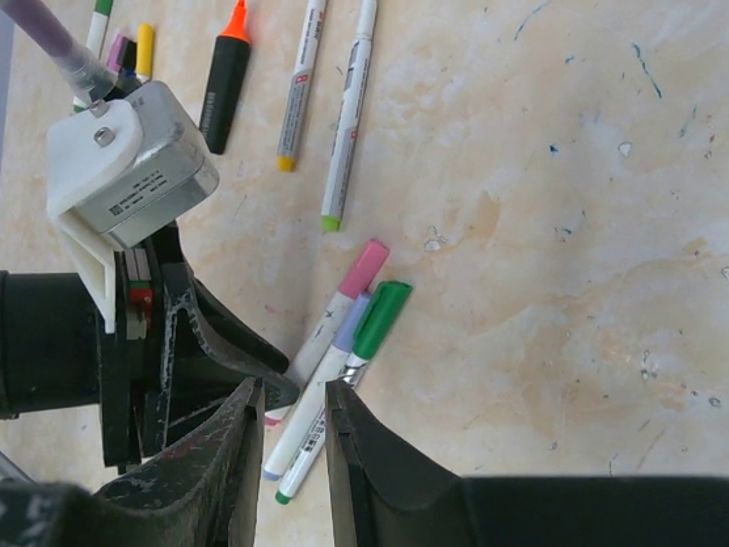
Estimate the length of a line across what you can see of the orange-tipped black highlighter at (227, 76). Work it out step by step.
Real size: about 2.3 cm
Opposite edges: (210, 73), (243, 80)
Apparent size = sqrt((243 - 210)^2 + (80 - 73)^2) = 34 px
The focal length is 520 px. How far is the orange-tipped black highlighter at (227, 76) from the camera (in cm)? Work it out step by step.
Depth = focal length * real size / apparent size = 520 * 2.3 / 34 = 35.2 cm
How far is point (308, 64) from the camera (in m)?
0.292
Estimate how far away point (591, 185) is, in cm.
19.6
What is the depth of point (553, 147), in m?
0.206
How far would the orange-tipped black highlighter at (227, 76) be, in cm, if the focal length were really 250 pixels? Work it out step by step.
Depth = focal length * real size / apparent size = 250 * 2.3 / 34 = 16.9 cm
